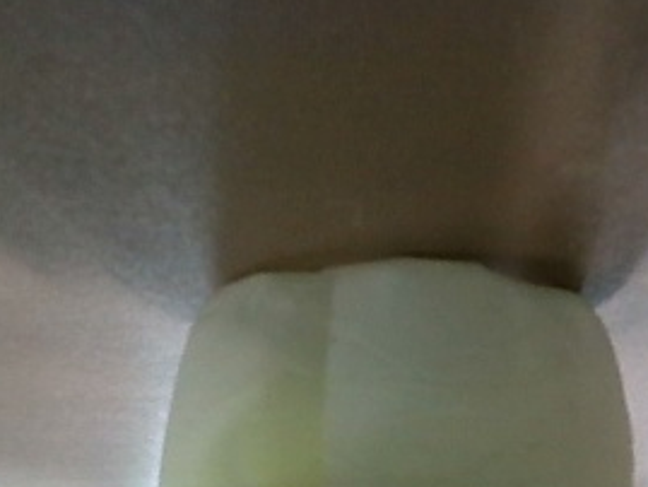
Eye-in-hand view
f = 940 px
How far is the surface at x=360, y=396 located from the surface at x=90, y=104? Tell me briefly. Best guess: 44 mm.
If you stretched a string from the surface at x=285, y=124 straight to the surface at x=572, y=358, how long would it be? Tell me briefly. About 52 mm apart.
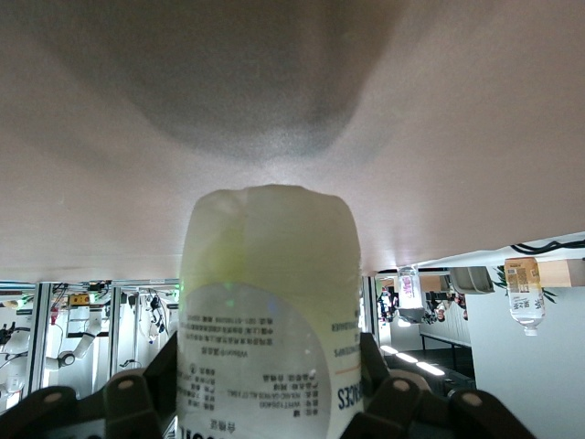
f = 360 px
How far is the surface at x=547, y=133 located from the surface at x=41, y=124? Tell me briefly. Best guess: 204 mm.
If you stretched a string from the surface at x=542, y=149 straight to the surface at x=366, y=336, how long would it be? Tell me briefly. About 123 mm apart.
